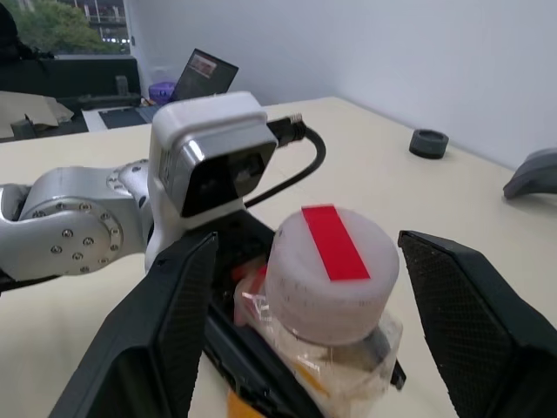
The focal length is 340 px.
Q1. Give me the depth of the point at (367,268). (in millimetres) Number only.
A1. 98

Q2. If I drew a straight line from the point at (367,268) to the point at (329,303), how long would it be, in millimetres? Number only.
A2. 16

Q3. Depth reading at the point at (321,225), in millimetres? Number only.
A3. 111

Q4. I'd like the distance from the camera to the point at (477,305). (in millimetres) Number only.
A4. 67

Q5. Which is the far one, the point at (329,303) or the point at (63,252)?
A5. point at (63,252)

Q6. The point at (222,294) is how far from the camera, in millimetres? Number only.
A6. 149

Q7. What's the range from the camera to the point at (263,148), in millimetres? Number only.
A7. 144

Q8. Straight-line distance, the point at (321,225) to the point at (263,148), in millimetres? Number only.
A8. 49

